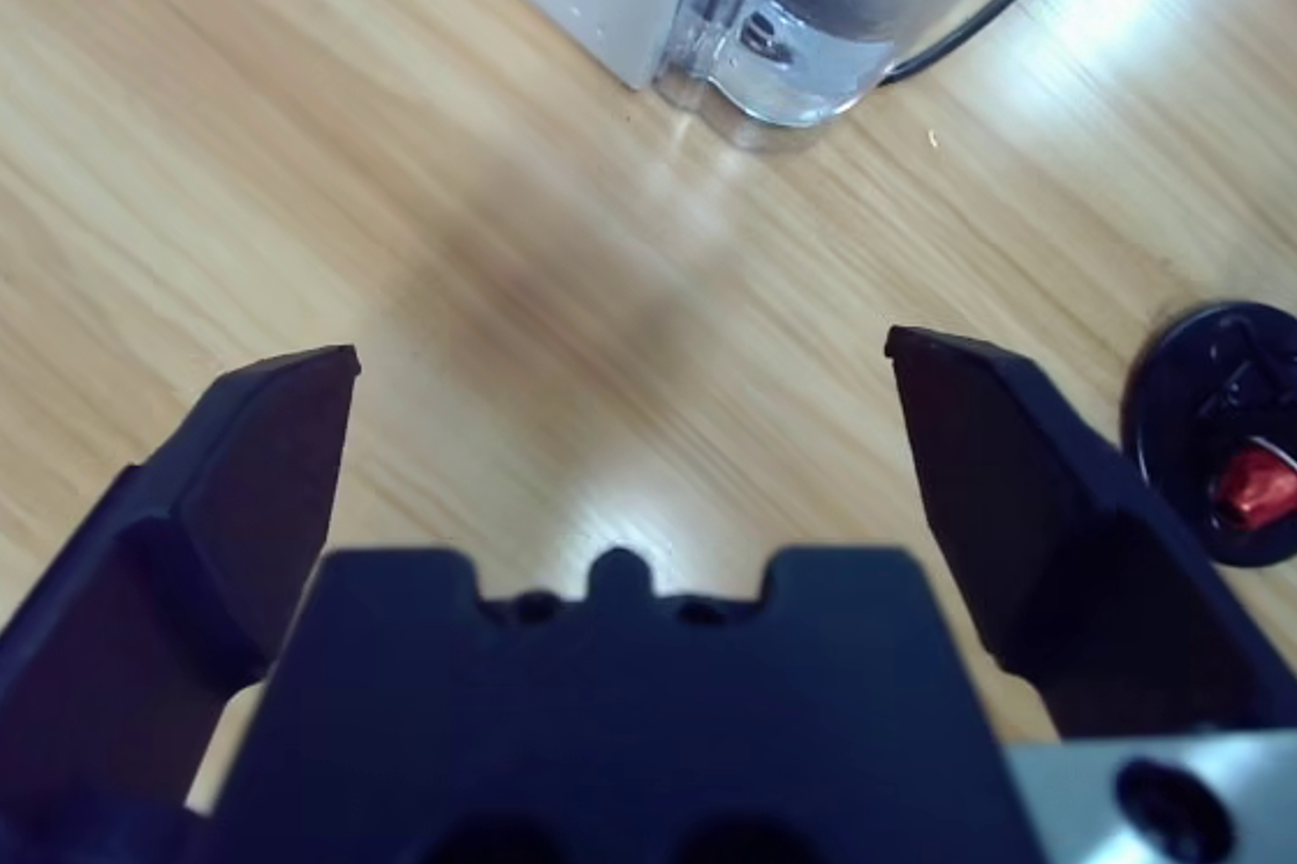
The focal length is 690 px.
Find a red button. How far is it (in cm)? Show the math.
Position in the image: (1242, 469)
Opposite edges: (1248, 442), (1273, 522)
Apparent span = sqrt((1273 - 1248)^2 + (522 - 442)^2) = 84 px
Actual span: about 3.0 cm
Distance = focal length * actual span / apparent span = 690 * 3.0 / 84 = 24.6 cm
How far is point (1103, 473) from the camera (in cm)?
7.4
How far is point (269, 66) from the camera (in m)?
0.259
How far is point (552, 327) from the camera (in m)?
0.263
